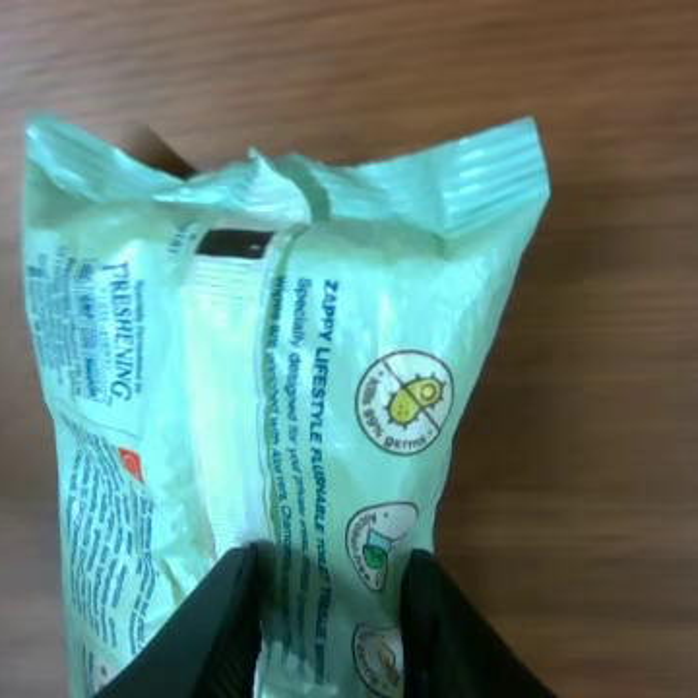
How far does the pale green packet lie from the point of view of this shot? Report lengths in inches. Approximately 3.3 in
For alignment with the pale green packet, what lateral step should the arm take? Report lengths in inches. Left by 0.3 in
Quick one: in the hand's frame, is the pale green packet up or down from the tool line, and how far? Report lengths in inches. Up by 1.7 in
